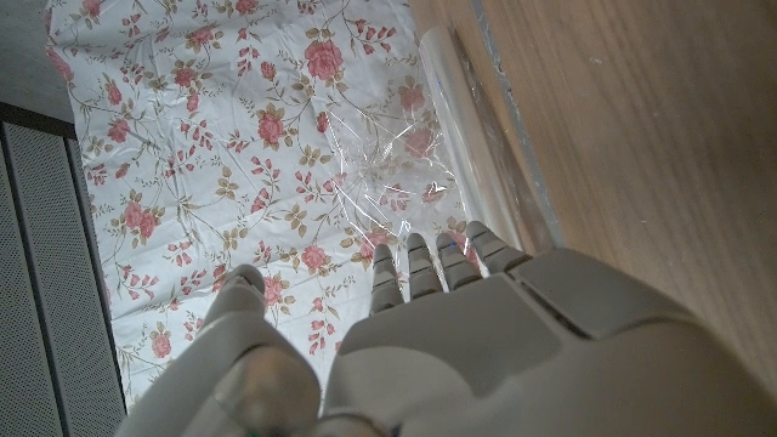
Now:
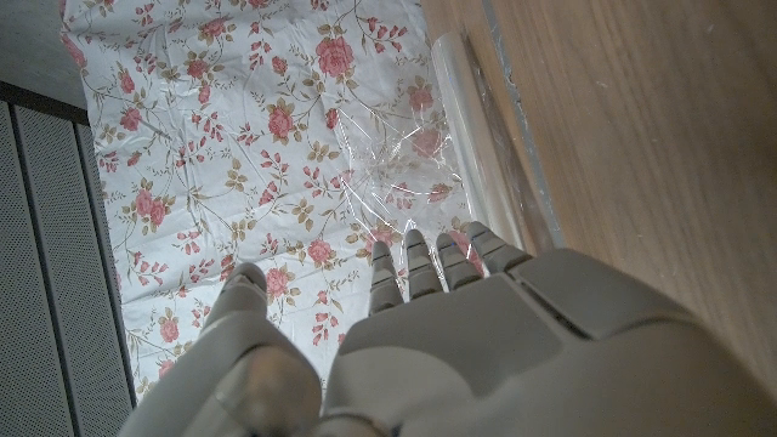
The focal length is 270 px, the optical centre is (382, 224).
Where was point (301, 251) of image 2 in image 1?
[295, 258]
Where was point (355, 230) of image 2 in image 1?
[349, 234]
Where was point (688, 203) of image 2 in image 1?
[697, 180]
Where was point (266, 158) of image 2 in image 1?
[257, 164]
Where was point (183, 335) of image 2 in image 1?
[176, 349]
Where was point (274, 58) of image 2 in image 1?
[263, 64]
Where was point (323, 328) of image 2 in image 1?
[319, 336]
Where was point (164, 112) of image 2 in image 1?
[152, 122]
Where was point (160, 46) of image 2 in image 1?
[147, 56]
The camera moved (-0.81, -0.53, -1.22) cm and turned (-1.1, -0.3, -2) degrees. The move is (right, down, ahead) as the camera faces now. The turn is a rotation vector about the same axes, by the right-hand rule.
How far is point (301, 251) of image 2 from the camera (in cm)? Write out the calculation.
In image 1: (295, 258)
Lens distortion: small
Without the rotation = (295, 258) rotated by (1.1, 0.3, 2) degrees = (296, 250)
Shift in x = 296 - 301 = -5 px, too small to triangulate
Estimated depth ≈ 57.8 cm
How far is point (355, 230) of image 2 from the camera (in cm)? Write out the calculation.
In image 1: (349, 234)
Lens distortion: small
Without the rotation = (349, 234) rotated by (1.1, 0.3, 2) degrees = (350, 228)
Shift in x = 350 - 355 = -5 px, too small to triangulate
Estimated depth ≈ 56.4 cm
